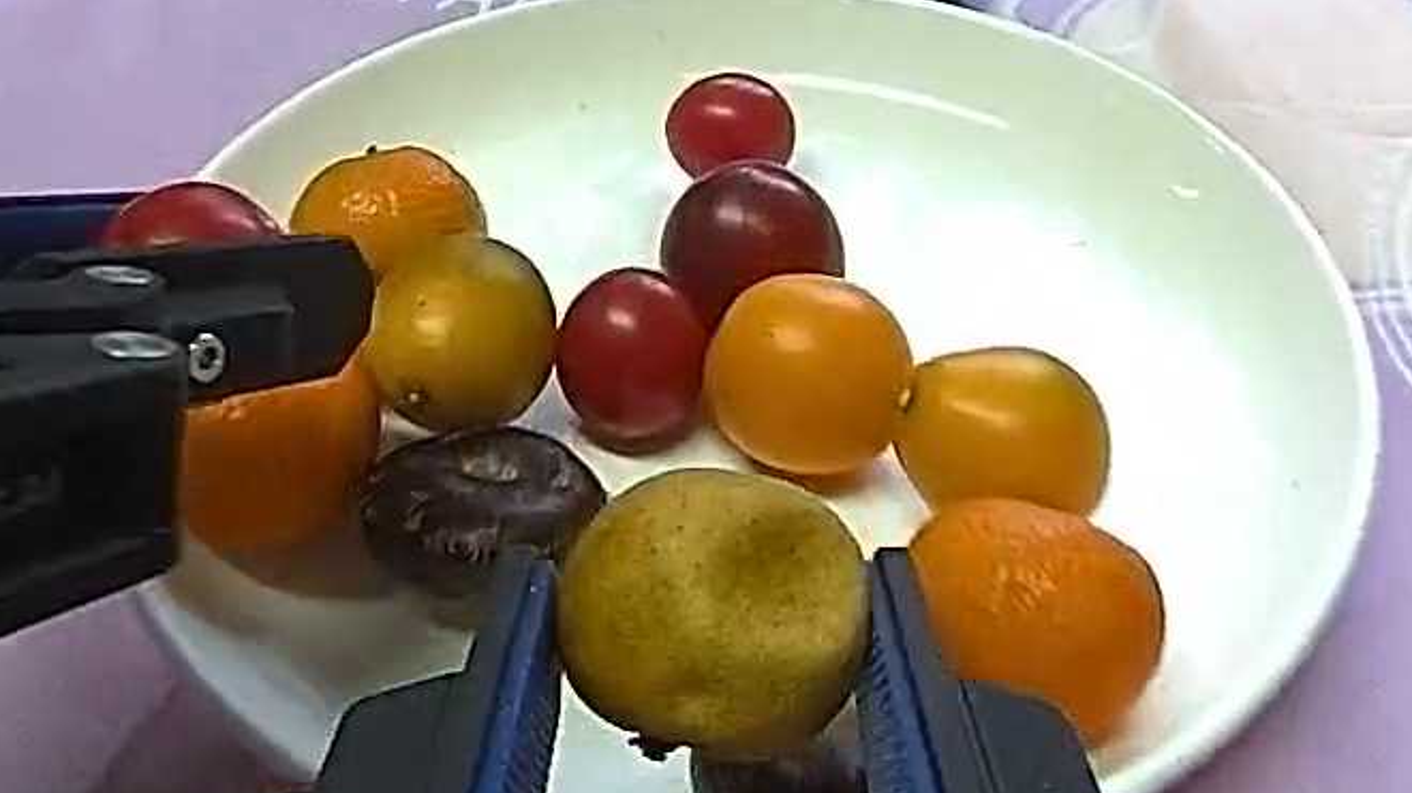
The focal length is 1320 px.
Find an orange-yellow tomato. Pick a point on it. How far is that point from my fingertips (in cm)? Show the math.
Where the fingertips would meet: pixel (721, 618), depth ≈ 12.9 cm
Orange-yellow tomato: pixel (993, 424), depth ≈ 21.9 cm
Ahead = object depth - fingertip depth = 21.9 - 12.9 = 9.0 cm
Right of the fingertips ≈ 4.7 cm
Down from the fingertips ≈ -0.8 cm
Straight-line distance = √(ahead² + right² + down²) = √(9.0² + 4.7² + (-0.8)²) = 10.2 cm
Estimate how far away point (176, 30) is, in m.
0.404
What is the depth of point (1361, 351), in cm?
23.7
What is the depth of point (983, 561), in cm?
19.0
